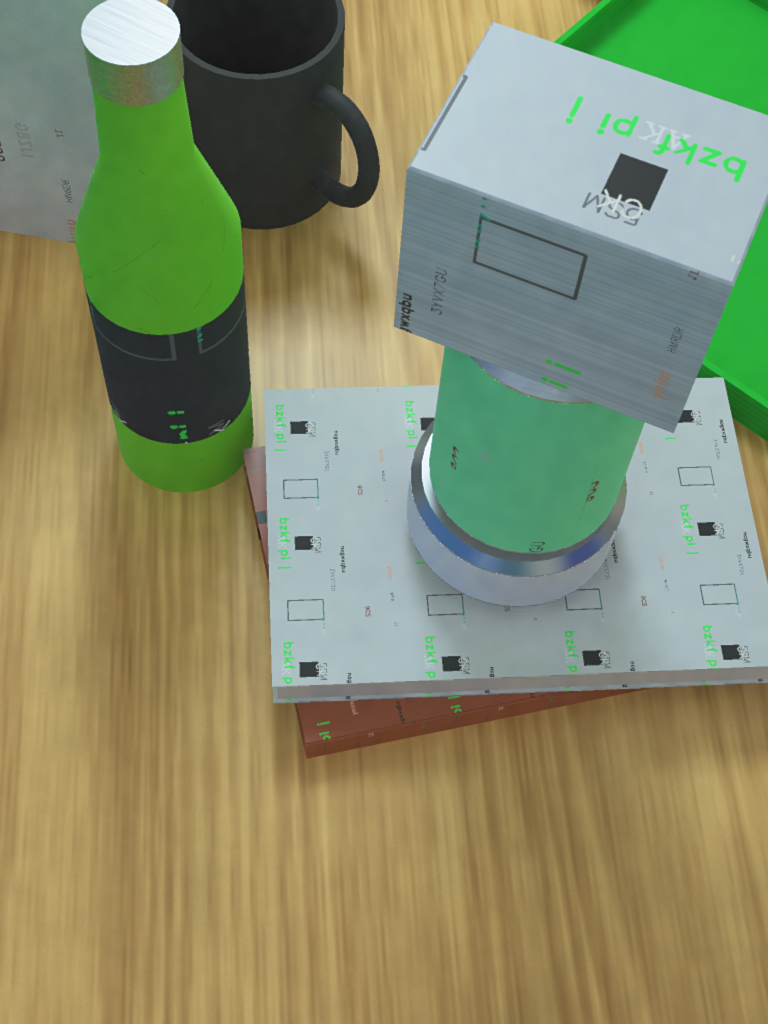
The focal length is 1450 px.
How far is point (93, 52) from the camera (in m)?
0.440
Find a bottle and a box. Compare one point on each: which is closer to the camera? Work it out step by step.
Bottle: pixel (161, 261), depth ≈ 50.3 cm
Box: pixel (580, 223), depth ≈ 39.0 cm
Comparison: 39.0 < 50.3
Answer: box
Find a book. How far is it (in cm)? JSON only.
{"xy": [450, 642], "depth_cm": 56.7}
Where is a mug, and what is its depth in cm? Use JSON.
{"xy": [274, 114], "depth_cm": 64.1}
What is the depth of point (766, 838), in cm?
56.7
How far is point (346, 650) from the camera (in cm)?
56.3
